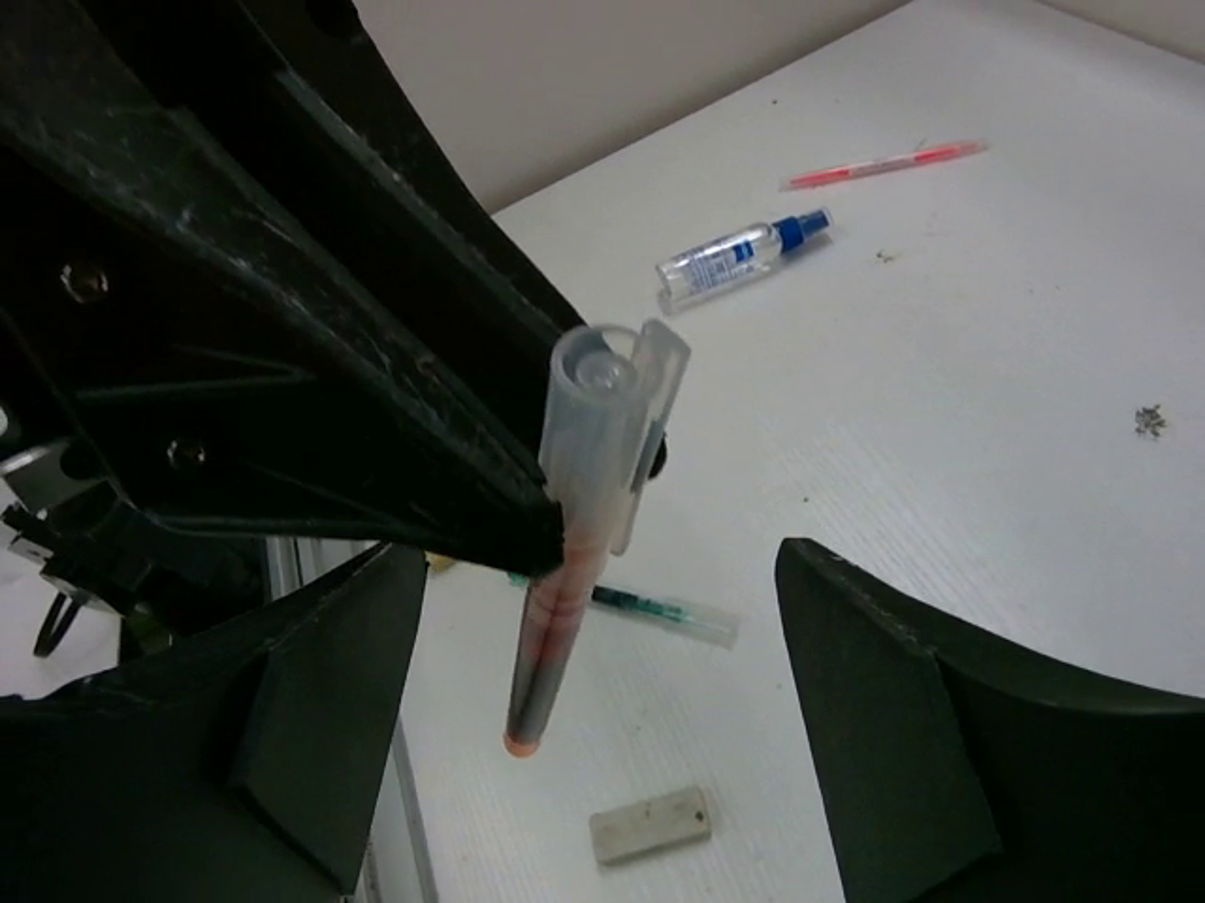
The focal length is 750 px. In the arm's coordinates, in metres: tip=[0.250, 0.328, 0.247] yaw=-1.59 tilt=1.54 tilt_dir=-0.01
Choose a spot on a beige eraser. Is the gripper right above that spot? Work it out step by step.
Beige eraser: at (674, 819)
Spot straight below the gripper: (596, 552)
Offset right in the image ≈ -0.032 m, after correcting for the viewing angle (in raw pixels, the point is right of the landing spot)
Offset up in the image ≈ 0.002 m
Image right, in the arm's axes = (cos(yaw), sin(yaw)) = (cos(-1.59), sin(-1.59)) = (-0.019, -1.000)
Image up, in the arm's axes = (-sin(yaw), cos(yaw)) = (1.000, -0.019)
Move = offset right × image right + offset up × image up = -0.032 × (-0.019, -1.000) + 0.002 × (1.000, -0.019) = (0.003, 0.032) m
Target = tip + move = (0.250, 0.328) + (0.003, 0.032) = (0.253, 0.360) m
Distance to move = √(0.003² + 0.032²) = 0.032 m
Lined up (within 0.02 m)? 0.032 ≥ 0.02, so no
